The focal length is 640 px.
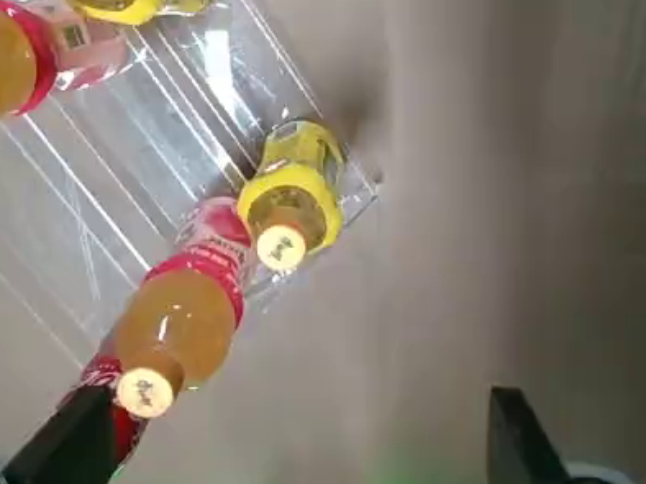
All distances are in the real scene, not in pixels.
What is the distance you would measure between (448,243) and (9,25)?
1.347ft

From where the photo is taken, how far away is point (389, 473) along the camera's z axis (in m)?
0.708

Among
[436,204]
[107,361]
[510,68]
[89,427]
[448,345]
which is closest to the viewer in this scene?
[89,427]

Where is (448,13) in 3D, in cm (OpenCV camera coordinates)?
(10.6, -19.2, 52.0)

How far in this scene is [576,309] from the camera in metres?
0.621

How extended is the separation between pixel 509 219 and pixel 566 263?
74 millimetres

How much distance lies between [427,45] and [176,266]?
291mm

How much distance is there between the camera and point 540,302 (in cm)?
62.0

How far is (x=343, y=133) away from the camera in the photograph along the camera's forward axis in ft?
1.852

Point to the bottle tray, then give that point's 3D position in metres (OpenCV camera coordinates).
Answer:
(148, 200), at (-0.162, -0.039, 0.596)

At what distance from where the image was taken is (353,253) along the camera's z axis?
1.998 feet

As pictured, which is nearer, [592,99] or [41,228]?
[592,99]

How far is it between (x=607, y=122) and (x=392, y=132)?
7.49 inches

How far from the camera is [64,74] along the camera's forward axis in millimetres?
377

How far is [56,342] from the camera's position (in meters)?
0.662

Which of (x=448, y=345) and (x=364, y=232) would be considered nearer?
(x=364, y=232)

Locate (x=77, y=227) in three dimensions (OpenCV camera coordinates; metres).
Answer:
(-0.234, -0.015, 0.612)

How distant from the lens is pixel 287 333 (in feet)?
2.121
